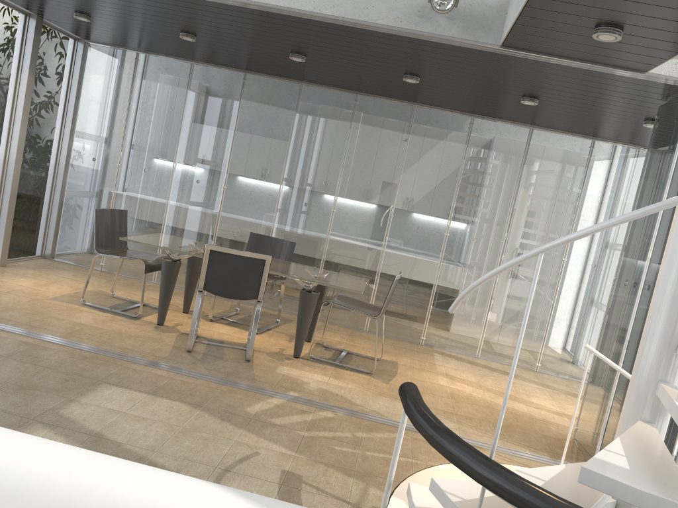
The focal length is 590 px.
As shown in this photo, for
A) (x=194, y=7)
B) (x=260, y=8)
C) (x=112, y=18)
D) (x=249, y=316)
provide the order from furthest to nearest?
1. (x=249, y=316)
2. (x=112, y=18)
3. (x=194, y=7)
4. (x=260, y=8)

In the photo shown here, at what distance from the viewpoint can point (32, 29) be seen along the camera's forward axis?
6.13m

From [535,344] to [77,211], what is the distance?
5702 millimetres

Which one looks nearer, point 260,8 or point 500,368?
point 260,8

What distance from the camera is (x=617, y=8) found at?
2884 millimetres

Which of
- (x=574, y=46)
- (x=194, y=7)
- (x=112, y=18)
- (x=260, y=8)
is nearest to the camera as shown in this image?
(x=574, y=46)

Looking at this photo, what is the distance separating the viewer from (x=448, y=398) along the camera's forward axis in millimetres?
5065

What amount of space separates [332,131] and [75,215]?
131 inches

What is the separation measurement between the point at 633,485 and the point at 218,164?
5862mm

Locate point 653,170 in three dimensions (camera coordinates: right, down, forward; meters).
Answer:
(2.26, -0.60, 4.22)

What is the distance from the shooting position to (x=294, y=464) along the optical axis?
10.8 ft

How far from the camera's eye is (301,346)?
5295 mm

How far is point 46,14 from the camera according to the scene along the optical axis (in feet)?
19.6

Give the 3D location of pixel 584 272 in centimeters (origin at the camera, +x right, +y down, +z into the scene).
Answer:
(275, 20, 658)

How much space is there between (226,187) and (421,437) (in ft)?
13.2

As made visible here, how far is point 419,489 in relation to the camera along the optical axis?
2.88 m

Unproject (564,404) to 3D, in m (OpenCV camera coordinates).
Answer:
(2.16, 1.44, 5.63)

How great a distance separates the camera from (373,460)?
3.56 metres

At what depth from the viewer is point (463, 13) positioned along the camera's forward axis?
12.7 feet

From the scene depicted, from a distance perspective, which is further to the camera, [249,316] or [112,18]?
[249,316]

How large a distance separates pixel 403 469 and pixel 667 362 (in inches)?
63.4

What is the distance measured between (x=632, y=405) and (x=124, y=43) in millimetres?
6297
